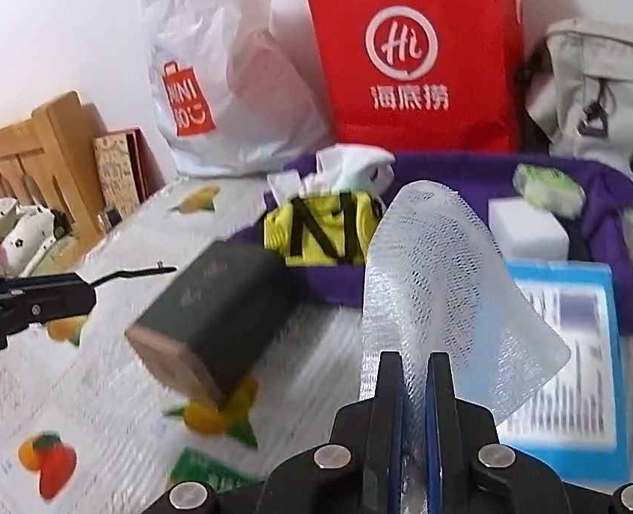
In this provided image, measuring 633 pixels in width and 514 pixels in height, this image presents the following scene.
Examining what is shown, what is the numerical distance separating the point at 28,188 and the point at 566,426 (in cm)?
154.2

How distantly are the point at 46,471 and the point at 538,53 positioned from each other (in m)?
0.654

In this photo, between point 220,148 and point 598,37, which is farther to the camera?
point 220,148

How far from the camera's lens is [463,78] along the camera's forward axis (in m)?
0.451

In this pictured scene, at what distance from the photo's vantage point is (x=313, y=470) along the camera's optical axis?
0.242 ft

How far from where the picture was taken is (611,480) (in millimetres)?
160

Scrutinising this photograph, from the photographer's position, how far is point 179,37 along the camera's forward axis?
508 millimetres

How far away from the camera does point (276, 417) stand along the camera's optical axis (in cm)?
31.1

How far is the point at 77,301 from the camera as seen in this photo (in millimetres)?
227

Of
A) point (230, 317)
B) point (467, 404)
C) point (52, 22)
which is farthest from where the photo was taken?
point (52, 22)

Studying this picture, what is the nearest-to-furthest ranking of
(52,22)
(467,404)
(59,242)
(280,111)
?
1. (467,404)
2. (280,111)
3. (52,22)
4. (59,242)

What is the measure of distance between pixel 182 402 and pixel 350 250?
193 mm

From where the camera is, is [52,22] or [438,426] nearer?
[438,426]

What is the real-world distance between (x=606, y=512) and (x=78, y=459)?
37.1 centimetres

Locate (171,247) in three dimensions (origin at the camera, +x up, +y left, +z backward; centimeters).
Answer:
(1.1, 17.4, -53.4)

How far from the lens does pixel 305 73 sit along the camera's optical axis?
2.174ft

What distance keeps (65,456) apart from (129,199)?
2.529 ft

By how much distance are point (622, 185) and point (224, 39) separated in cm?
46.7

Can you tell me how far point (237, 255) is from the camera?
0.368 m

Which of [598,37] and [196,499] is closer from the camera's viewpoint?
[196,499]

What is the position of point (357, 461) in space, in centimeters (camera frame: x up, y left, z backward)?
(-3.6, -0.6, -7.7)

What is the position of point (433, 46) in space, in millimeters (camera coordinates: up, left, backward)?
(226, -118, -447)

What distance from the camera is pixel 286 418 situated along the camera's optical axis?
308mm
